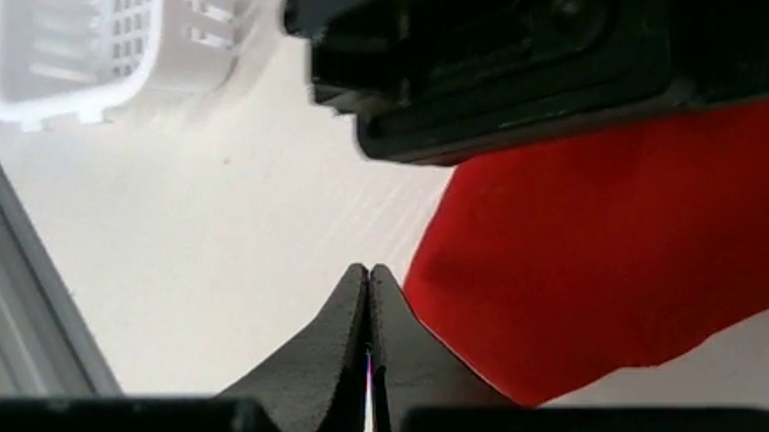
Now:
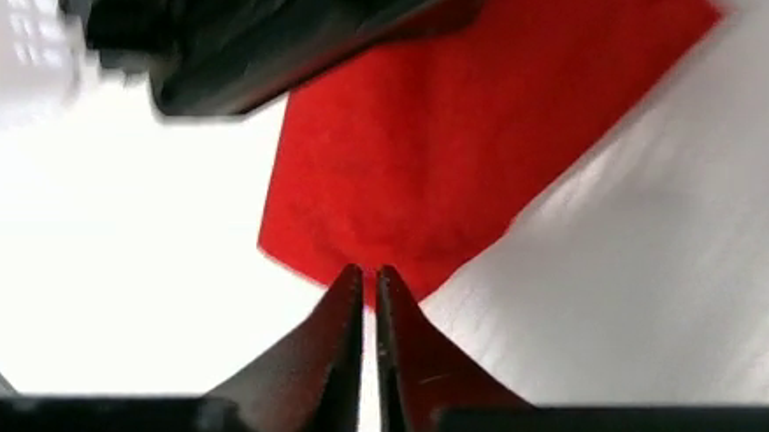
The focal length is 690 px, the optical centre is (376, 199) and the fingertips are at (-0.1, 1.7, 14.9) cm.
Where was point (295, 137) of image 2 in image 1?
[467, 190]
